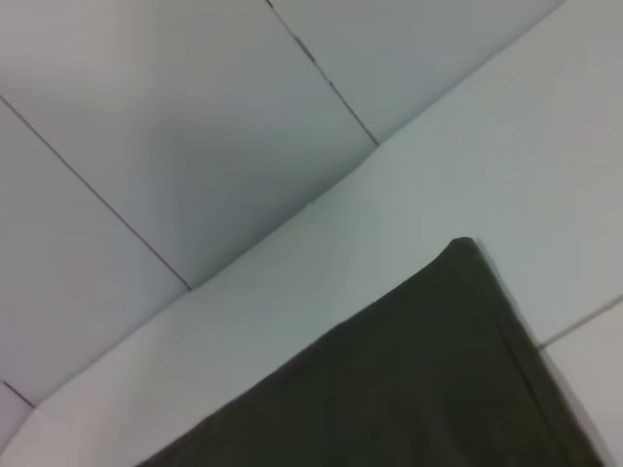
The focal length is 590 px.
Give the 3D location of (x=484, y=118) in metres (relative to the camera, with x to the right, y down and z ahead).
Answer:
(0.194, -0.136, 0.688)

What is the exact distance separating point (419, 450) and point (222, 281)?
0.625m

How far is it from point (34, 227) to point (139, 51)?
1.097 feet

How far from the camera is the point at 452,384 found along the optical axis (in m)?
0.348

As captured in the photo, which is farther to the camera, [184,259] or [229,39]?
[184,259]

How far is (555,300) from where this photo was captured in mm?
355

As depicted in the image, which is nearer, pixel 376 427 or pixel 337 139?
pixel 376 427

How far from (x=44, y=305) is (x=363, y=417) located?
2.599ft

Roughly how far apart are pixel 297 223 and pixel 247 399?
401 mm

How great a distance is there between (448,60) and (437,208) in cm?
32.1

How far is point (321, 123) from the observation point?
84.5 centimetres

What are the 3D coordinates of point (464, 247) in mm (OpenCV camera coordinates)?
(114, 10, 457)

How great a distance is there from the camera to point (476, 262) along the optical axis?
0.433m

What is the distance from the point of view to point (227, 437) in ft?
1.626

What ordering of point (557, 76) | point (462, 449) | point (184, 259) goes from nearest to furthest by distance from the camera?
point (462, 449) < point (557, 76) < point (184, 259)

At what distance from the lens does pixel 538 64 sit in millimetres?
702

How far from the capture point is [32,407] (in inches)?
43.57

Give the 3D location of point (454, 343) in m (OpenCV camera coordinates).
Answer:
(0.087, 0.070, 0.378)

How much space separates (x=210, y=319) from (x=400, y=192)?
0.315 m

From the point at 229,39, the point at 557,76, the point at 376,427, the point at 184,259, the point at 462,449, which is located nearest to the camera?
the point at 462,449

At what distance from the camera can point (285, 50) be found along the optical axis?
801 mm

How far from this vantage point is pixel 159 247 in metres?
0.939

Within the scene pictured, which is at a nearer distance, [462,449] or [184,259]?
[462,449]
